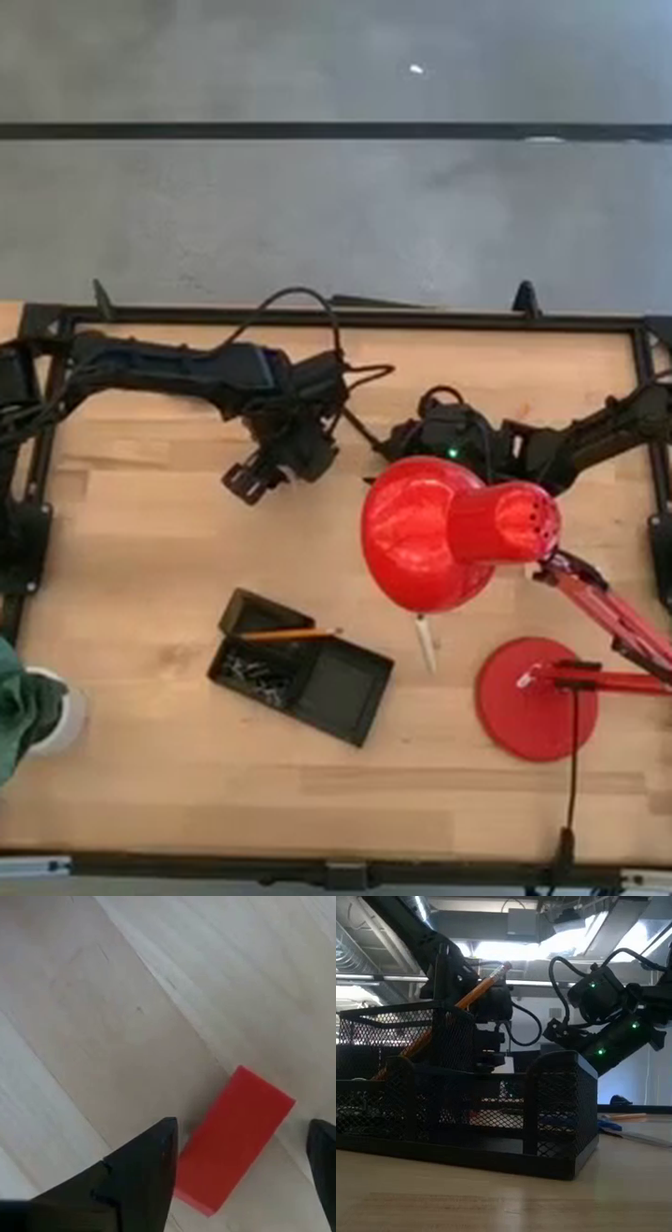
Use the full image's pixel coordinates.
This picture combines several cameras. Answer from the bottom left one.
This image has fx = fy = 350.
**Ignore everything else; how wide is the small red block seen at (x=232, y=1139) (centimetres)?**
2.0 cm

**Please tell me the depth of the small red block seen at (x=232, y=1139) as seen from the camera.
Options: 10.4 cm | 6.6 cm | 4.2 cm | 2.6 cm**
10.4 cm

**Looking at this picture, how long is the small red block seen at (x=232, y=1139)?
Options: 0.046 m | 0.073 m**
0.046 m

